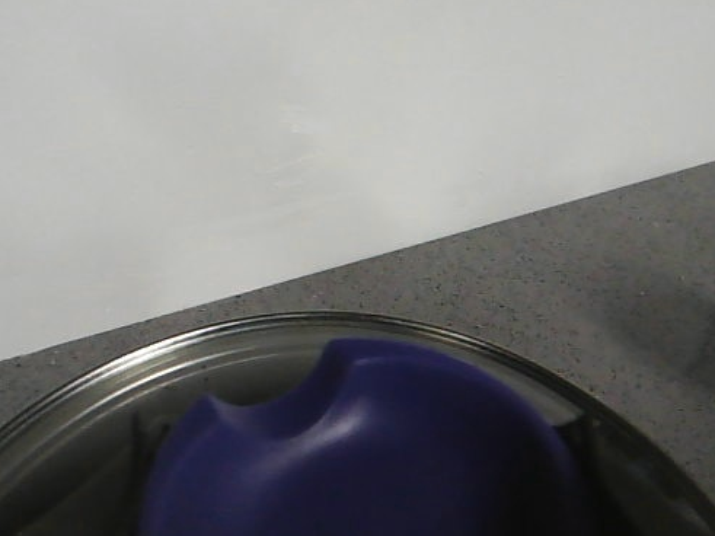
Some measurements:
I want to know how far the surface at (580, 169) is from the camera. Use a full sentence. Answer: In this image, the depth of the surface at (580, 169) is roughly 0.528 m.
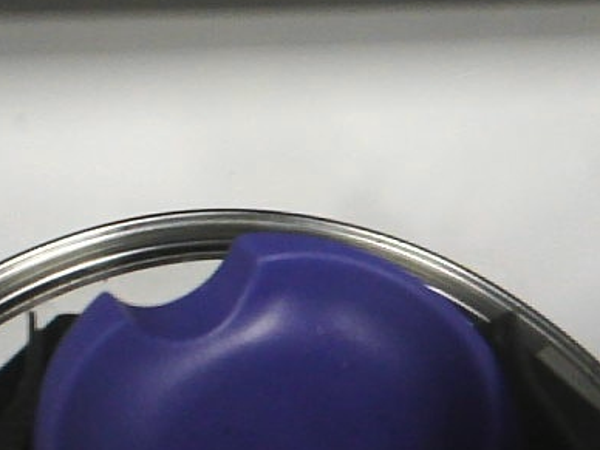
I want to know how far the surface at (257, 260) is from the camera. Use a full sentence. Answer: In this image, the depth of the surface at (257, 260) is roughly 0.099 m.
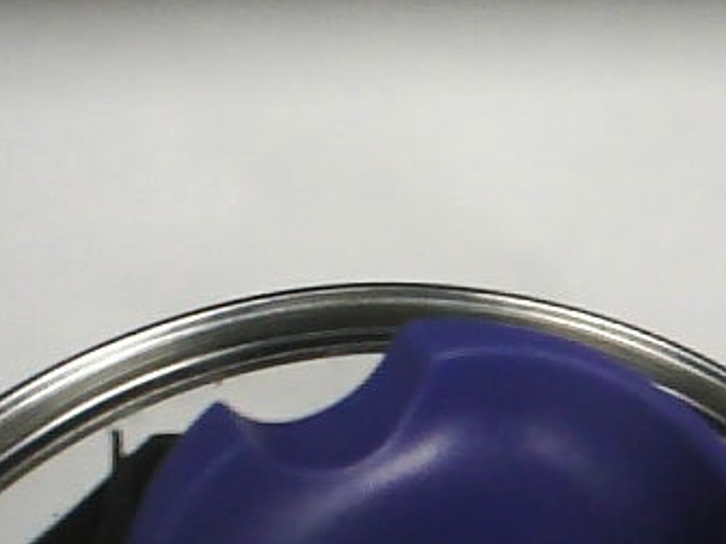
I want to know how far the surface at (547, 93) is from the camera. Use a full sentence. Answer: In this image, the depth of the surface at (547, 93) is roughly 0.424 m.
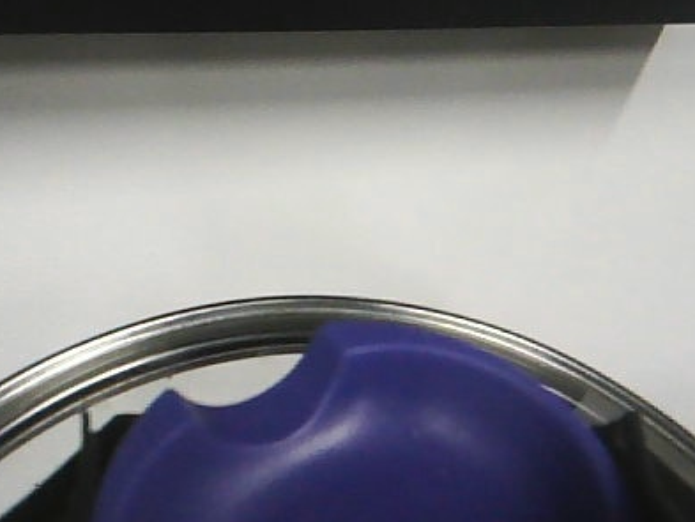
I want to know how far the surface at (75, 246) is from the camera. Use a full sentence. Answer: In this image, the depth of the surface at (75, 246) is roughly 0.386 m.
